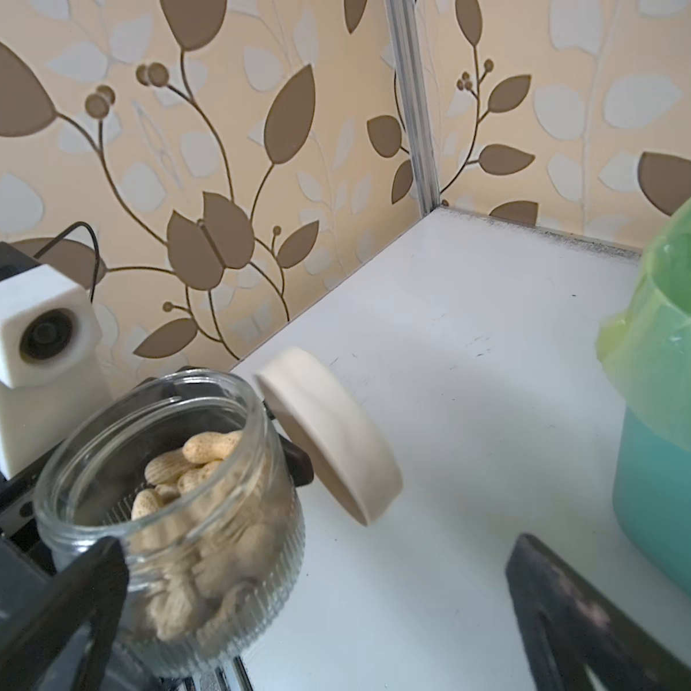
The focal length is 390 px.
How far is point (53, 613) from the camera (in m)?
0.075
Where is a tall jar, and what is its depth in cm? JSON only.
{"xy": [211, 553], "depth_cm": 11.9}
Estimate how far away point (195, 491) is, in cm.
11.5
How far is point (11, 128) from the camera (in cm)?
48.4
